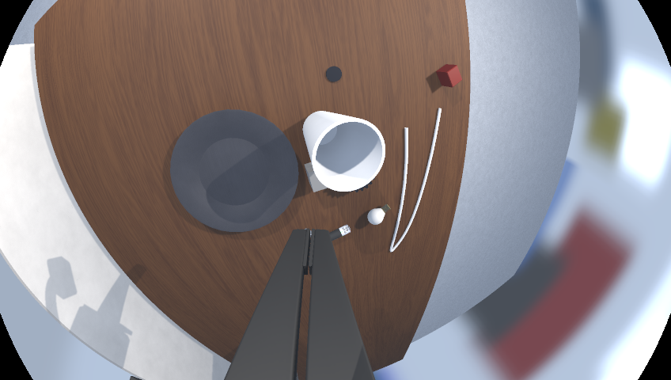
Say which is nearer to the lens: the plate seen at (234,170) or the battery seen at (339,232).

the plate

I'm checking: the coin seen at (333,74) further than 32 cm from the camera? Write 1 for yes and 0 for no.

0

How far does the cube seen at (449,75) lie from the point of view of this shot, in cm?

~26.0 cm

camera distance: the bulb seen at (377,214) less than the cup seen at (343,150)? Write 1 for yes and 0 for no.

0

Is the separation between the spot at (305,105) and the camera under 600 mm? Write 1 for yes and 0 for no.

1

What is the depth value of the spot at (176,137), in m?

~0.220 m

